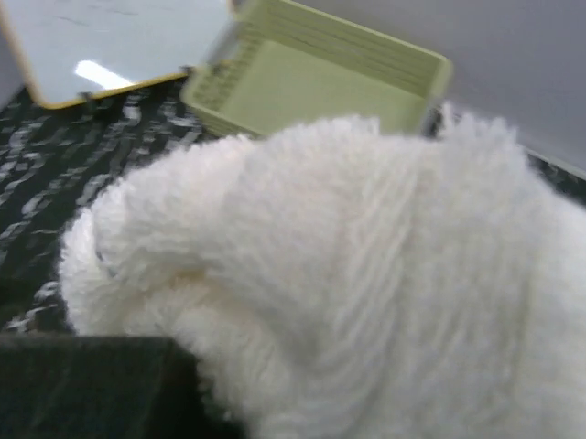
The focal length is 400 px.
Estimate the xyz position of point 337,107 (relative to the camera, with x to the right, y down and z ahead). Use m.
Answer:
(0.066, -0.166, 0.587)

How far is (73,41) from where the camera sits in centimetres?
56.3

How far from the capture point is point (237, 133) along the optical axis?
0.525 m

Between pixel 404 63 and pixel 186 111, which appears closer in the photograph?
pixel 404 63

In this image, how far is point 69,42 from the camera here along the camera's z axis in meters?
0.563

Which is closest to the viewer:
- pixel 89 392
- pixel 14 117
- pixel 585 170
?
pixel 89 392

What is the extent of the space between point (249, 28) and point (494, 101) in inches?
14.44

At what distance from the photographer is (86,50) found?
1.862ft

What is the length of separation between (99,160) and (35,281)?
182 mm

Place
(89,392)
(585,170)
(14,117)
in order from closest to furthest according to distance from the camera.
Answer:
1. (89,392)
2. (585,170)
3. (14,117)

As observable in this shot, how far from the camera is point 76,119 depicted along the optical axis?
1.983 ft

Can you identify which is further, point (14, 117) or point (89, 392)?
point (14, 117)

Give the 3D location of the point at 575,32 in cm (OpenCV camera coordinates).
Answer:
(30.8, -20.4, 41.4)

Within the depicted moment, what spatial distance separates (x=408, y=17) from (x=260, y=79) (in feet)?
0.752

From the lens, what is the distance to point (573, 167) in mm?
541

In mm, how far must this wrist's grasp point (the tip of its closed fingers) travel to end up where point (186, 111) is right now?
510

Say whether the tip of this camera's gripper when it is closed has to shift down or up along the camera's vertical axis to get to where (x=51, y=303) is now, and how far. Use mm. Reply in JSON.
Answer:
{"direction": "down", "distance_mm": 88}

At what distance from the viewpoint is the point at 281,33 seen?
0.613m

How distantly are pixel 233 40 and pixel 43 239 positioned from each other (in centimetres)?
37.4

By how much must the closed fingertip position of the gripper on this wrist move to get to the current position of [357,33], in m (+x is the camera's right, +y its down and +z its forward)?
(0.090, -0.278, 0.400)

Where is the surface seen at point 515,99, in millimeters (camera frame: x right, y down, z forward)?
(304, -164, 524)

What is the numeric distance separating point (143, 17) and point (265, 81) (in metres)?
0.188

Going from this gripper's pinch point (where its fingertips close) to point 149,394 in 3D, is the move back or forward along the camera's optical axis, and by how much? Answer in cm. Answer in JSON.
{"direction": "back", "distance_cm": 11.5}

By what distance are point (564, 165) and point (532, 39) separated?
7.72 inches

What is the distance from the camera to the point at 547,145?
0.546 meters

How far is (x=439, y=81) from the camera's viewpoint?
502 millimetres

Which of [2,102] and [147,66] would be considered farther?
[2,102]
